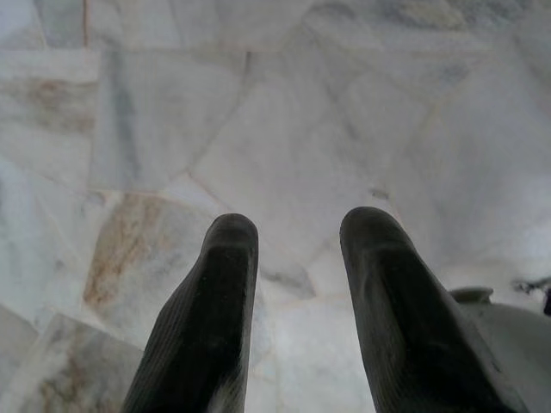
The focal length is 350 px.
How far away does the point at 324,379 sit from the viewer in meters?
0.686

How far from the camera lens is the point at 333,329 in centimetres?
68.4

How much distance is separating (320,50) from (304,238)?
1.230 ft

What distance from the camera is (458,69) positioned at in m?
0.651

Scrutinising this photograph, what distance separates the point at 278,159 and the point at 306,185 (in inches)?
3.02

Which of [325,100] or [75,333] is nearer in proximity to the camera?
[325,100]

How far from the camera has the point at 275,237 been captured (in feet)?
2.332

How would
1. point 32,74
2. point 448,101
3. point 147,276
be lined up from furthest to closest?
point 32,74, point 147,276, point 448,101

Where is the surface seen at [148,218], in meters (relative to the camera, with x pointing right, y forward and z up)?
(-0.285, 0.779, -0.031)

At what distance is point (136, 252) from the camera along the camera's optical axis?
0.783 metres

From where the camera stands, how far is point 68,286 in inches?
32.50

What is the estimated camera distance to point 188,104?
0.776 metres

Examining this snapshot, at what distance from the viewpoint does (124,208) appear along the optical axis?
2.607 ft

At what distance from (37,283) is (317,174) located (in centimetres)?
71.3

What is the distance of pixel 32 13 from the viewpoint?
0.874m

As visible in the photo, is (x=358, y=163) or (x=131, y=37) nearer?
(x=358, y=163)

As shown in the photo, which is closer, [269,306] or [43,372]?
[269,306]

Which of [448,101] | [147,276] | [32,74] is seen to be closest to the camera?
[448,101]

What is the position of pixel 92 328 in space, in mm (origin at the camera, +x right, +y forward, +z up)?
(-425, 809, -282)

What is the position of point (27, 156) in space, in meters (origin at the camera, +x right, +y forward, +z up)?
(-0.612, 0.863, 0.119)

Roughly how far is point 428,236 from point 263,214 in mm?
313

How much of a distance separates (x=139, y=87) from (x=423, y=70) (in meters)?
0.604

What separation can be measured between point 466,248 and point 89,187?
803mm
